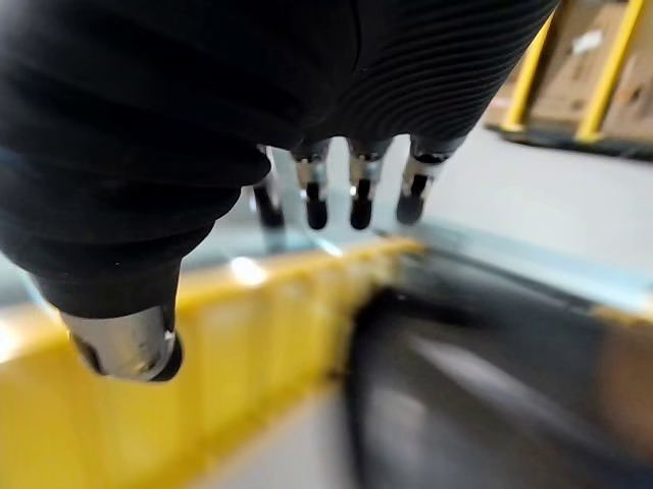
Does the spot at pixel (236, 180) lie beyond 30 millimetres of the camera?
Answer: Yep
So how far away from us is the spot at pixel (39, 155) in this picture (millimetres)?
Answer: 44 millimetres
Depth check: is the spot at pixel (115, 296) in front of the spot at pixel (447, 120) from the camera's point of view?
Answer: Yep
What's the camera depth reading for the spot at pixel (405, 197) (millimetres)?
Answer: 163 millimetres
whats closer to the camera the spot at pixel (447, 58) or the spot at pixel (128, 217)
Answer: The spot at pixel (128, 217)
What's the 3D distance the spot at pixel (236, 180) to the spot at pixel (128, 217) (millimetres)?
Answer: 22 millimetres
